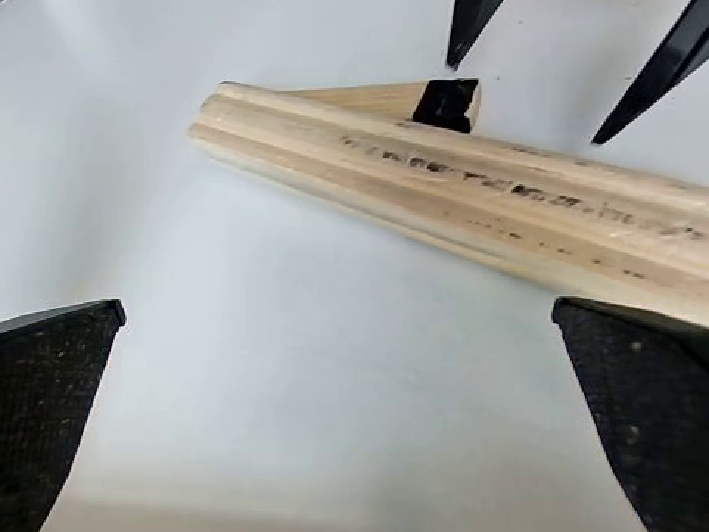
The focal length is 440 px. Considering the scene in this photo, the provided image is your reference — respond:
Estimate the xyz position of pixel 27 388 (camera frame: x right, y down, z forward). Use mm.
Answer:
(-49, 18, 64)

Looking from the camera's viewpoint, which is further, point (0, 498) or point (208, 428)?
point (208, 428)

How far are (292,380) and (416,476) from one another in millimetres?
52

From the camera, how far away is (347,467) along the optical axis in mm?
133

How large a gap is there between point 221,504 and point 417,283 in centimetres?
10.0

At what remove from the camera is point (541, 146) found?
0.180 meters

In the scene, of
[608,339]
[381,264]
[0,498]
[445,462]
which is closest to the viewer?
[0,498]

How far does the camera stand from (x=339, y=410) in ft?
0.475

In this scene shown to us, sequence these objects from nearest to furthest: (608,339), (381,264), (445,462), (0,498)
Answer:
(0,498) < (608,339) < (445,462) < (381,264)

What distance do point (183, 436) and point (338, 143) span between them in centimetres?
12.8

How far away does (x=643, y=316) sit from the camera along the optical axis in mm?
79

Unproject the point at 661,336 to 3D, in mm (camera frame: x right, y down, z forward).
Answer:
(45, 11, 70)

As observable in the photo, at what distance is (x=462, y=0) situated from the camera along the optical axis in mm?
162

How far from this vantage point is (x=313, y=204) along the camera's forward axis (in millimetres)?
208

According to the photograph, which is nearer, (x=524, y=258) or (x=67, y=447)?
(x=67, y=447)

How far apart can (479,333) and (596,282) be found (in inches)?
1.47

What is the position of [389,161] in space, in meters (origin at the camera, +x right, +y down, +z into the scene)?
(0.013, -0.040, 0.174)

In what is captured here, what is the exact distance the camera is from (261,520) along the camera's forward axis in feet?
0.420

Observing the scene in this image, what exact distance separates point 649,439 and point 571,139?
13.6 centimetres

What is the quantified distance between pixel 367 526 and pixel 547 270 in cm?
9.2

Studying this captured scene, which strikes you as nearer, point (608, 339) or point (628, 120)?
point (608, 339)

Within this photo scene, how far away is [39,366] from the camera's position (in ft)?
0.220

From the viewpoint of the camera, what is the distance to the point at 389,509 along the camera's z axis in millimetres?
124
